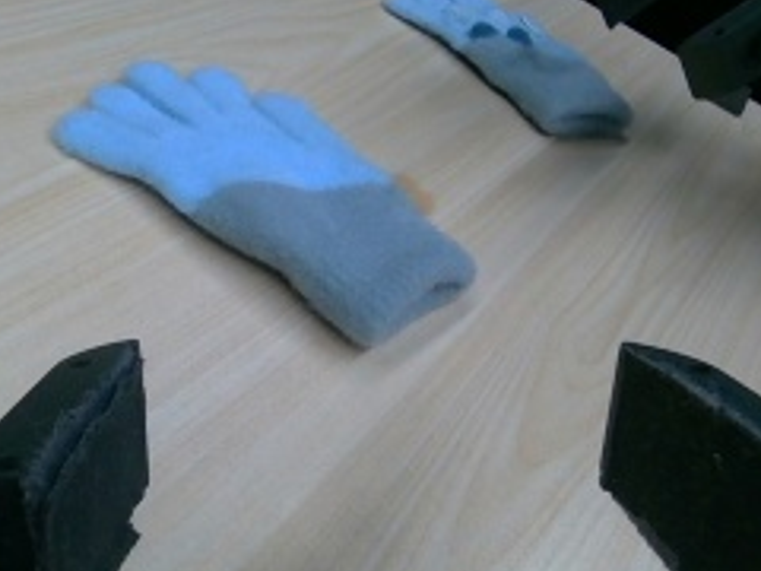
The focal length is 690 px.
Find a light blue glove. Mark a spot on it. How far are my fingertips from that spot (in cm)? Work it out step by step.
Where the fingertips would meet: pixel (376, 388), depth ≈ 11.4 cm
Light blue glove: pixel (239, 157), depth ≈ 21.8 cm
Forward = object depth − fingertip depth = 21.8 − 11.4 = 10.4 cm
Right of the fingertips ≈ -3.4 cm
Down from the fingertips ≈ -6.6 cm
Distance = √(forward² + right² + down²) = √(10.4² + (-3.4)² + (-6.6)²) = 12.8 cm
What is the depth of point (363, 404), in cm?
18.4
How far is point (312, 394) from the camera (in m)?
0.182
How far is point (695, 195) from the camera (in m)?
0.315
